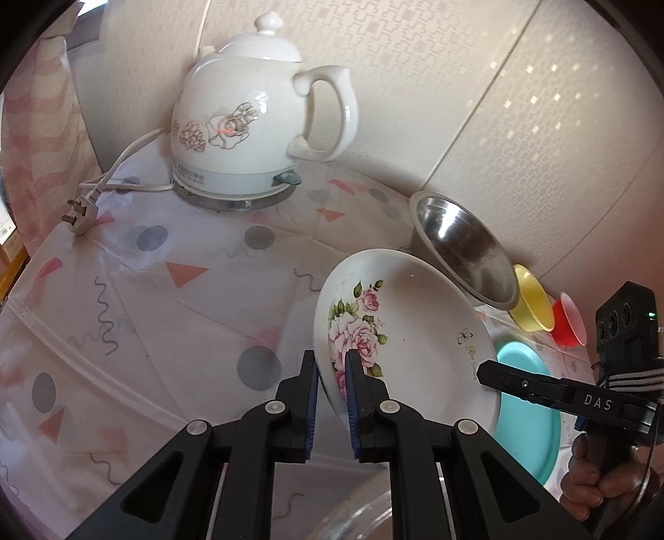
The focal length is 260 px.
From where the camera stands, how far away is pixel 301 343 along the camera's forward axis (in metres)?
0.184

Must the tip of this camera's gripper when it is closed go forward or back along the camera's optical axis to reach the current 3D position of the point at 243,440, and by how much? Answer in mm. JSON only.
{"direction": "back", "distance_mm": 69}

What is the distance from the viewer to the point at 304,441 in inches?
2.66

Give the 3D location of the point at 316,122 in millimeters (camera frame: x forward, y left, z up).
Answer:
(299, 20, 232)

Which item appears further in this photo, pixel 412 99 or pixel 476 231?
pixel 476 231

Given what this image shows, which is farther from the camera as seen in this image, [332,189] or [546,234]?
[546,234]

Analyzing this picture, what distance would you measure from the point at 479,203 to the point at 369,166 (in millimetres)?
196

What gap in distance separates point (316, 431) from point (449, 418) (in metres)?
0.090

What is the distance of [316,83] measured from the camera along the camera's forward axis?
0.251m

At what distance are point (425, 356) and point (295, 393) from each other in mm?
118

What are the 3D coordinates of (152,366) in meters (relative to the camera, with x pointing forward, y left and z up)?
(0.134, 0.118, -0.050)

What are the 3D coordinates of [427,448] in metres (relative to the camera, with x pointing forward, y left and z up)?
(0.058, -0.027, -0.045)

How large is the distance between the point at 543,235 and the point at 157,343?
60.9 cm

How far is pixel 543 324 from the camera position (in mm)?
263

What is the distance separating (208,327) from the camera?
0.540ft

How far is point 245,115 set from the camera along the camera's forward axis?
0.520 ft

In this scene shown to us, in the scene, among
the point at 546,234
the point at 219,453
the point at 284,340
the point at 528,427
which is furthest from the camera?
the point at 546,234

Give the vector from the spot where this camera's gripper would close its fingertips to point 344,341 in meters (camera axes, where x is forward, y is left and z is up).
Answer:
(0.015, -0.008, 0.005)

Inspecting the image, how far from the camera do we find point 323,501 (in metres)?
0.124

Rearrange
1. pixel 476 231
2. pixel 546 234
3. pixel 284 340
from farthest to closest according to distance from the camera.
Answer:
pixel 546 234, pixel 476 231, pixel 284 340

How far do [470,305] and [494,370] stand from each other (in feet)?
0.196

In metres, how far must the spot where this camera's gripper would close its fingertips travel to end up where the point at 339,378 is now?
0.016

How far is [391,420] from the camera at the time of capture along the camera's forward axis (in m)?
0.072

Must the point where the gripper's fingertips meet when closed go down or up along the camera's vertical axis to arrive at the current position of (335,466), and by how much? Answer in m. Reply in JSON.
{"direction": "down", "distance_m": 0.082}

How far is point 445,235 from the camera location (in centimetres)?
31.4

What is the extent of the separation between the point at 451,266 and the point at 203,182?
308 mm
